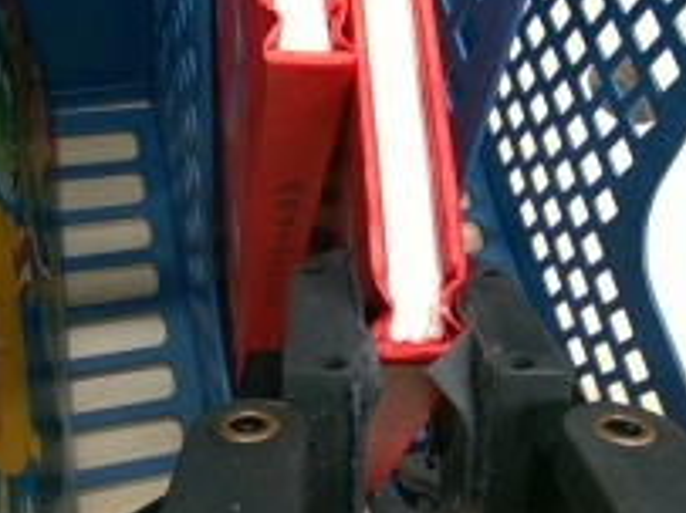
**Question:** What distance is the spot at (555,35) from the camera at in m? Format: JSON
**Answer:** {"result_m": 0.317}

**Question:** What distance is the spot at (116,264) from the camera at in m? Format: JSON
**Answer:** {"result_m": 0.333}

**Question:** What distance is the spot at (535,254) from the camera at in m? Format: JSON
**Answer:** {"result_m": 0.356}

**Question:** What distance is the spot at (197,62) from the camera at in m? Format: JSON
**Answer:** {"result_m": 0.199}

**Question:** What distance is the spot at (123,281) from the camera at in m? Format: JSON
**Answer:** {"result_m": 0.330}

